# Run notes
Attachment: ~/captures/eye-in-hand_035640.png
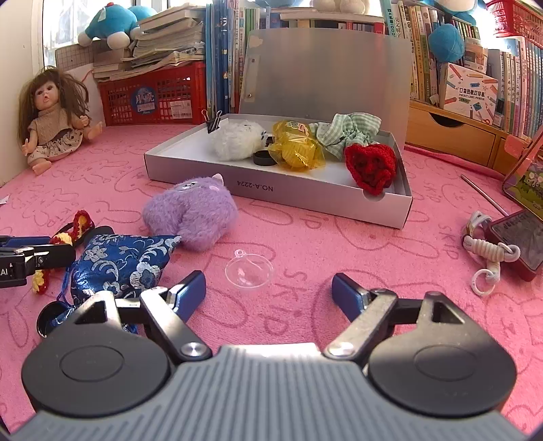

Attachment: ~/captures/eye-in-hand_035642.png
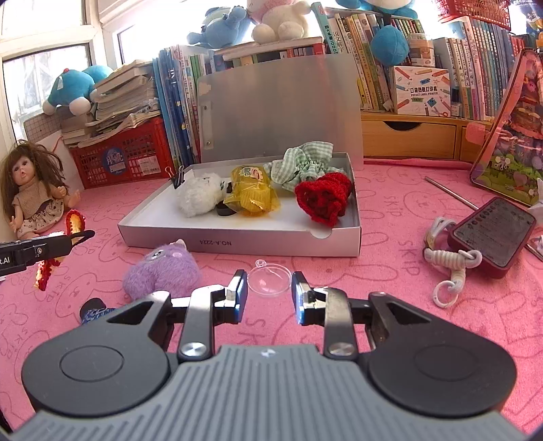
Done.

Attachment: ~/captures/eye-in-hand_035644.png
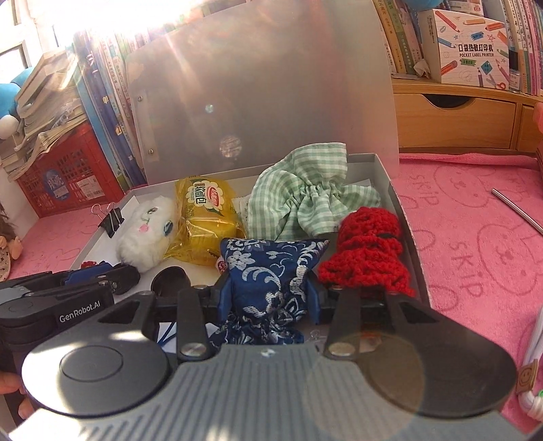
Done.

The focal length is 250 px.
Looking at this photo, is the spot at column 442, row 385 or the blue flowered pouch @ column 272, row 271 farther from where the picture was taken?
The blue flowered pouch @ column 272, row 271.
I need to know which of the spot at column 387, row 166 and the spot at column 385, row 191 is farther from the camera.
The spot at column 387, row 166.
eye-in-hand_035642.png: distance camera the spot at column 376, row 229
27.0 cm.
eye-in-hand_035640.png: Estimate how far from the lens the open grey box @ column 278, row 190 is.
23.5 cm.
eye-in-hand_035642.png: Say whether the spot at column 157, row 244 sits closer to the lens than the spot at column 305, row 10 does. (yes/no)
Yes.
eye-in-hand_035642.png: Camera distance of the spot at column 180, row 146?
52.9 cm.
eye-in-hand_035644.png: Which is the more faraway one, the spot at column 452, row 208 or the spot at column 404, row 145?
The spot at column 404, row 145.
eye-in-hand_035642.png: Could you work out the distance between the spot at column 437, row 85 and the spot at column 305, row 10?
30.5 cm.
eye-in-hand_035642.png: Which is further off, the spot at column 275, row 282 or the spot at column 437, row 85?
The spot at column 437, row 85.
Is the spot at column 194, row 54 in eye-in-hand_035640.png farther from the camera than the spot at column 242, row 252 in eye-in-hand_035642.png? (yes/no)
Yes.
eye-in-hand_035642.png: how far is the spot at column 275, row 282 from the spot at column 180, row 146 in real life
42.8 cm.
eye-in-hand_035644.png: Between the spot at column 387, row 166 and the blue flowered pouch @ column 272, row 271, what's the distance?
19.2 cm.
